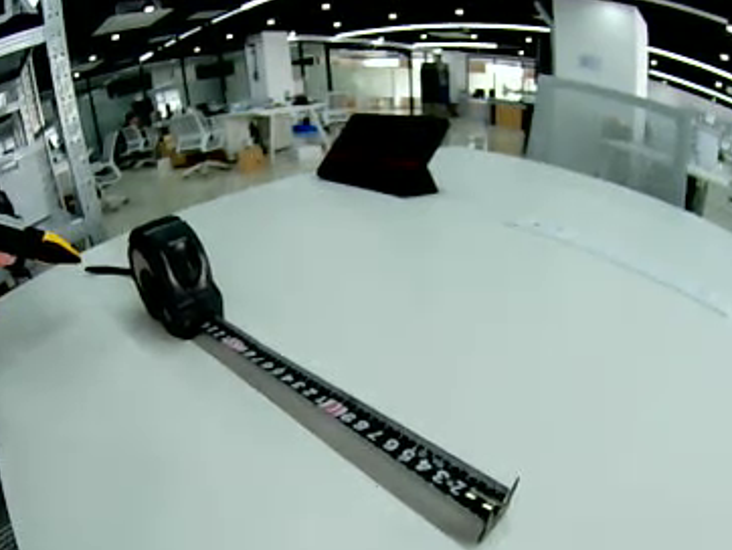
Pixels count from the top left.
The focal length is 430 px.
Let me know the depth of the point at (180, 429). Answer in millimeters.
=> 212 millimeters
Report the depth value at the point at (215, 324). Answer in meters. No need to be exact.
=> 0.30 meters
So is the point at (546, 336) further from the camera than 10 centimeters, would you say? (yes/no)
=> yes
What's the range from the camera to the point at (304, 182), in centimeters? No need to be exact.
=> 71 centimeters
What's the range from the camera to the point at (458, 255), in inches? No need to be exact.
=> 16 inches
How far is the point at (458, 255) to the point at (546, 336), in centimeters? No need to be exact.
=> 14 centimeters
